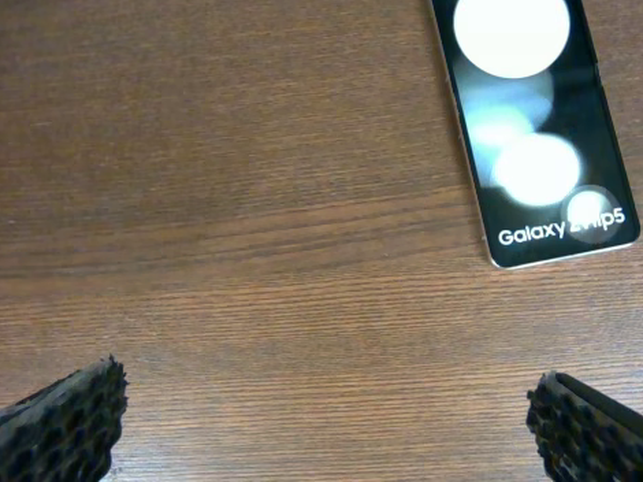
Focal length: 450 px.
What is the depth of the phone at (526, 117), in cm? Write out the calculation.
Physical span ≈ 7.0 cm
Edges: (462, 133), (604, 99)
Span in the image = √((604 - 462)² + (133 - 99)²) = 146 px
Distance from the camera = focal length × physical span / span in the image = 450 × 7.0 / 146 = 21.6 cm
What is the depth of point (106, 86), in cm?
23.8
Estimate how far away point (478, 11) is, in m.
0.22
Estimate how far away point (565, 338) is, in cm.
20.9
